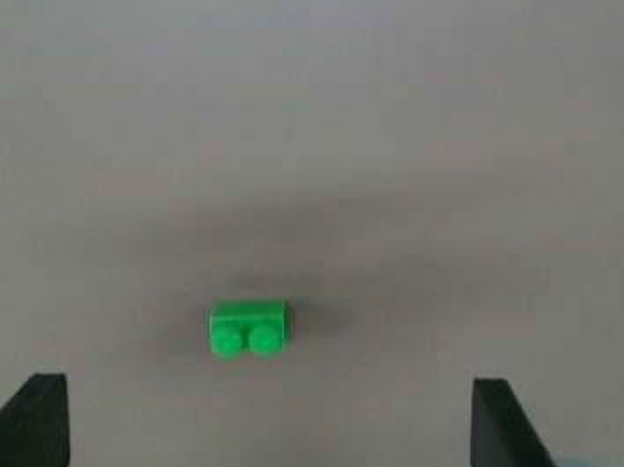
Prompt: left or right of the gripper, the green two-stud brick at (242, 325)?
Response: left

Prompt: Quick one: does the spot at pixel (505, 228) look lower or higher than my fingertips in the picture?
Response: higher

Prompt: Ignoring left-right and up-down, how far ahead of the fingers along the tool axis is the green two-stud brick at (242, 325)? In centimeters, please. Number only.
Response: 39.3

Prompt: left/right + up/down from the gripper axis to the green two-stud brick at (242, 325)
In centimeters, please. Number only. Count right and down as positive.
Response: (-5.2, 13.1)

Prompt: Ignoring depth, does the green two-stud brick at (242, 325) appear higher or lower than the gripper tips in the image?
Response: higher

